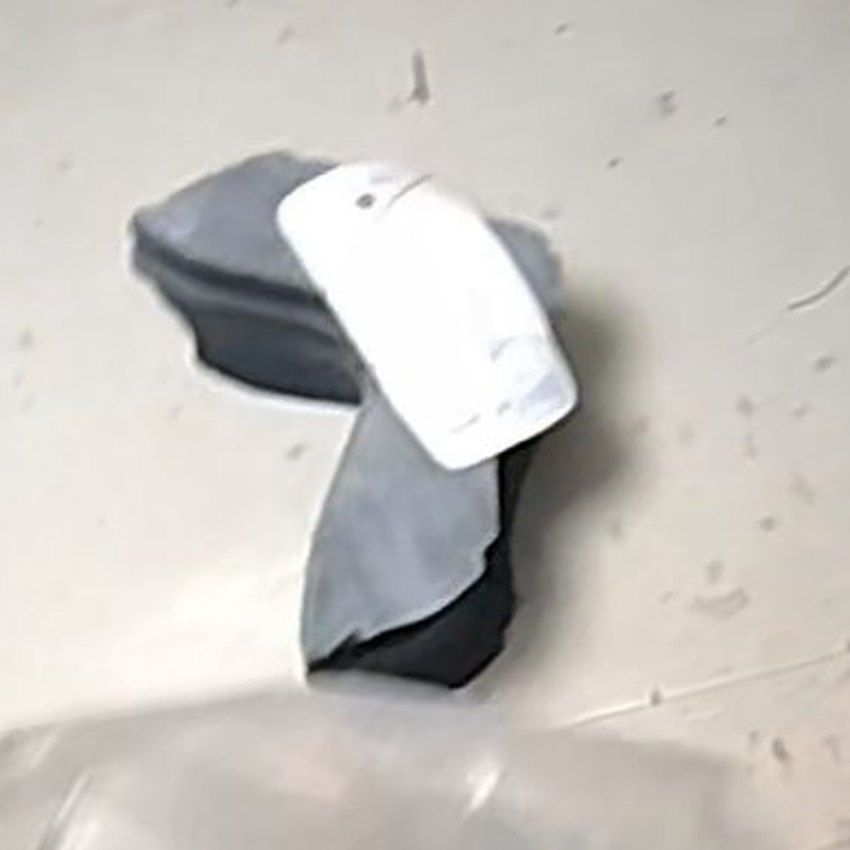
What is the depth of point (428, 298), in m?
0.50
